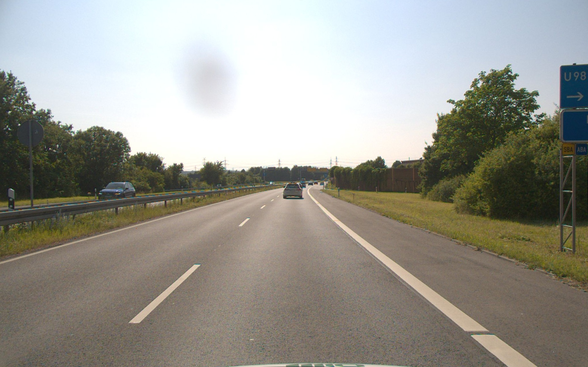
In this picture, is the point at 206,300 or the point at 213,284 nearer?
the point at 206,300

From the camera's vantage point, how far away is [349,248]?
474 inches

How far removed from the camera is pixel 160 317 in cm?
565

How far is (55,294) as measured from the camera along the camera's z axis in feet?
22.7

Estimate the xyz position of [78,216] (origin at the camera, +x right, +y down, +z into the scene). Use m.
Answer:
(-7.06, 1.10, 15.83)

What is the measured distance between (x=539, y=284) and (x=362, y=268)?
2.98 metres

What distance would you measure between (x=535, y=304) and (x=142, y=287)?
549 centimetres

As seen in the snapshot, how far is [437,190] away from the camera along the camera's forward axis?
197ft

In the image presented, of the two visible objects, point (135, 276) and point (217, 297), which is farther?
point (135, 276)

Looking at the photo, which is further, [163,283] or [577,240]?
[577,240]

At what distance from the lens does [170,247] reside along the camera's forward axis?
11.8 meters

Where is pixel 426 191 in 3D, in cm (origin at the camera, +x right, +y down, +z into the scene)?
(1692, 134, 6539)

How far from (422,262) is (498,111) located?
85.1 feet

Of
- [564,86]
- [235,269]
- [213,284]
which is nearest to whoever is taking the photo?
[213,284]

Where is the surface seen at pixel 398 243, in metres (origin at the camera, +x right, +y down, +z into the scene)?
(2.66, 1.60, 13.18)

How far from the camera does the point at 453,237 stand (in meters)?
13.8

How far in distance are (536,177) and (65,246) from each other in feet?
61.1

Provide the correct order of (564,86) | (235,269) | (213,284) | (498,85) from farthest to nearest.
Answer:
1. (498,85)
2. (564,86)
3. (235,269)
4. (213,284)

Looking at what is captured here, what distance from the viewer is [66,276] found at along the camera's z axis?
8206 mm

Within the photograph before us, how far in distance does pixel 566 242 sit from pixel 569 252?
2.71m

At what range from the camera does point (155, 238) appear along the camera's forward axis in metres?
14.0

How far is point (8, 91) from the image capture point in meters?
49.9

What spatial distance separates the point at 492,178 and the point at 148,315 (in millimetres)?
20862
